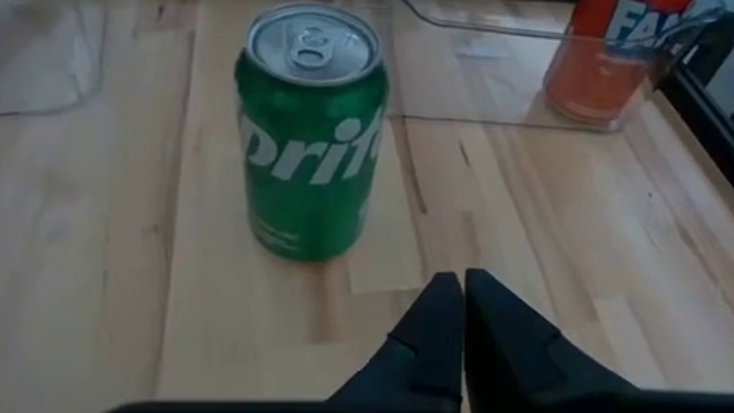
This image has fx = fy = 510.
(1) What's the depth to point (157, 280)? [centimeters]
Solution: Estimated at 26.9 centimeters.
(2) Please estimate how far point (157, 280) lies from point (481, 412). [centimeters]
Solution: Just about 22.8 centimeters.
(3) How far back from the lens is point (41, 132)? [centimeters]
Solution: Depth: 32.5 centimeters.
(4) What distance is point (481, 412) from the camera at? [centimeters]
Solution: Close to 8.0 centimeters.
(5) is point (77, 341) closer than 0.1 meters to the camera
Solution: no
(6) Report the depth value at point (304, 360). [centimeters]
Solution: 25.1 centimeters from the camera.
